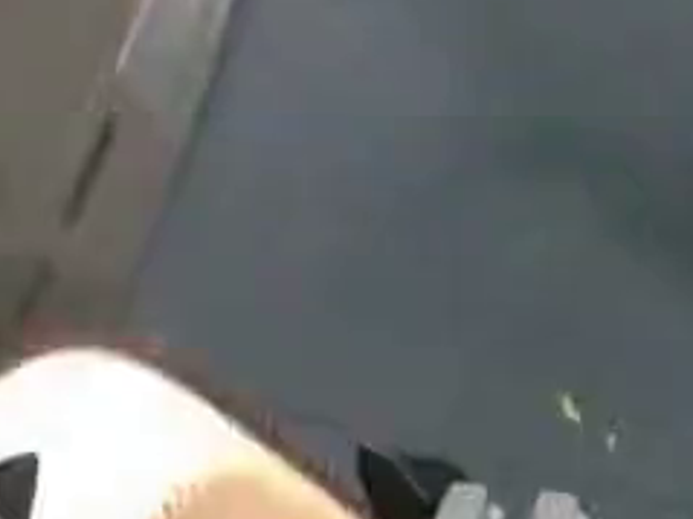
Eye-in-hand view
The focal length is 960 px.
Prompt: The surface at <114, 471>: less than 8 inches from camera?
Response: no

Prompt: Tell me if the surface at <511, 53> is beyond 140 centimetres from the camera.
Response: no

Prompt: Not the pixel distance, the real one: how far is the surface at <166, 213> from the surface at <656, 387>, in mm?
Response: 389 millimetres

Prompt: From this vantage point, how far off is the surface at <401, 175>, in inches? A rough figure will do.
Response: 29 inches

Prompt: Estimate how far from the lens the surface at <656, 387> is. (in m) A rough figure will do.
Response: 0.63 metres

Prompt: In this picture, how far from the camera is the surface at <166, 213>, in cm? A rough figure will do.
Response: 79 centimetres

